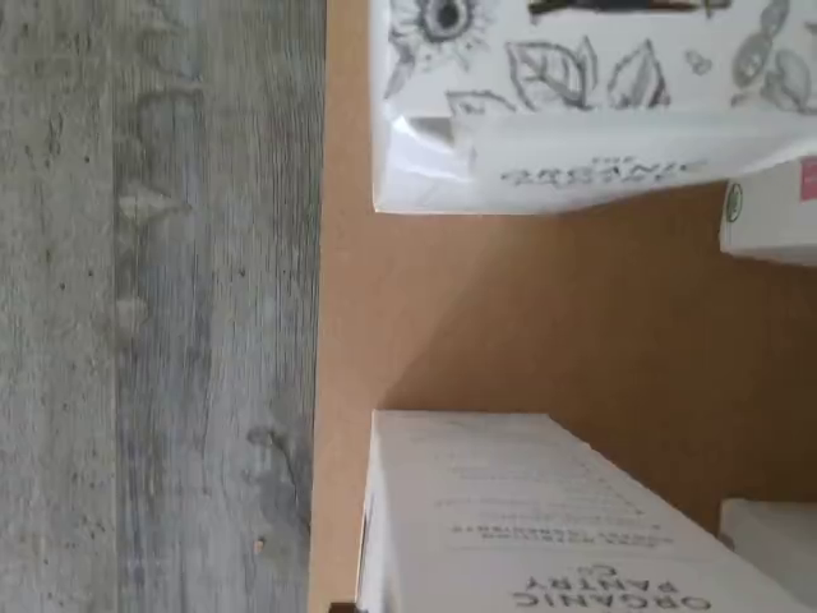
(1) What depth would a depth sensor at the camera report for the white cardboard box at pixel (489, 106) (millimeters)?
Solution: ~92 millimeters.
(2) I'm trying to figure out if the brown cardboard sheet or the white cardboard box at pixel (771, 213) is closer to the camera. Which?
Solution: The white cardboard box.
